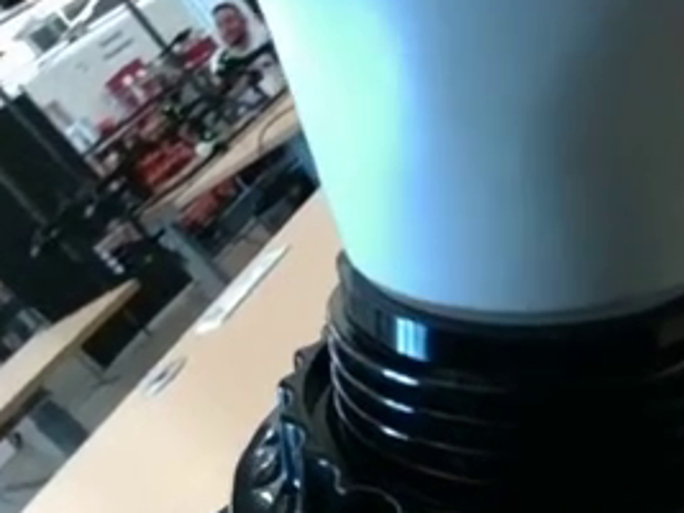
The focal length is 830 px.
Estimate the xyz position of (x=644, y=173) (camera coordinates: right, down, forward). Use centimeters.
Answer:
(2.3, -0.6, 6.1)

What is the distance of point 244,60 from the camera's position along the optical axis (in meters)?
4.295

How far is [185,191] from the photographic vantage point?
11.141 ft

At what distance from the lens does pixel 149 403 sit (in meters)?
1.178

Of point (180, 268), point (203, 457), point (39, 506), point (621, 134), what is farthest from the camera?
point (180, 268)

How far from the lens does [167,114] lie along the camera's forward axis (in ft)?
13.237

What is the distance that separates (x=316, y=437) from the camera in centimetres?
7.6

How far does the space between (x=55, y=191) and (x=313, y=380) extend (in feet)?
13.632

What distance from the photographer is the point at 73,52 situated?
4.687 m

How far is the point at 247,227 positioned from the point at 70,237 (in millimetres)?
806

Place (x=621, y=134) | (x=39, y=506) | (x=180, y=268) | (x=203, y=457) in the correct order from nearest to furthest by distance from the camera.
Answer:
(x=621, y=134) < (x=203, y=457) < (x=39, y=506) < (x=180, y=268)

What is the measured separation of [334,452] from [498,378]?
1.7cm

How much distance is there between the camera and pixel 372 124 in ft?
0.215

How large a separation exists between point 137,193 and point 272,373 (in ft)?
10.105

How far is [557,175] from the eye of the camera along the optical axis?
0.061m

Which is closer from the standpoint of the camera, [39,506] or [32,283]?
[39,506]

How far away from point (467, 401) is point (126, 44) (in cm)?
502.7

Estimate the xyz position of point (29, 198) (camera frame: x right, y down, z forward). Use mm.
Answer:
(-1406, -253, 4003)

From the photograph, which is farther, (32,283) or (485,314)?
(32,283)

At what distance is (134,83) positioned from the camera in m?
4.690

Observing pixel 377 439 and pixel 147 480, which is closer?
pixel 377 439

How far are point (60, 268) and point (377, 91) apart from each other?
4.108m

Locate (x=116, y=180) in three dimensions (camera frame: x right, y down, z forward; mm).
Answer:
(-986, -327, 3871)
